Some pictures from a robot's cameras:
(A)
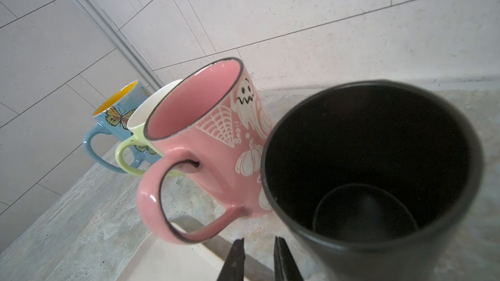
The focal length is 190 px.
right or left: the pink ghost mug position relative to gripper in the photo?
Left

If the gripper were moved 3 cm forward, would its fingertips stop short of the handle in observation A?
No

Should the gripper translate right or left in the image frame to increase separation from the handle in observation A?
Right

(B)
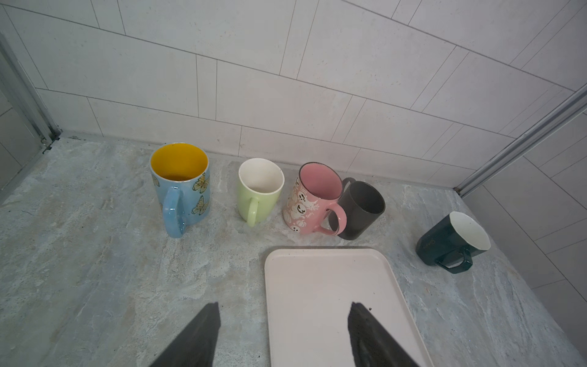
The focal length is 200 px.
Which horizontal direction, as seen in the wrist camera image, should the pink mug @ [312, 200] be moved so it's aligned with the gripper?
Left

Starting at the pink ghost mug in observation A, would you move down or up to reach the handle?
Down

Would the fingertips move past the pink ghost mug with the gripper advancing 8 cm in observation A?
Yes

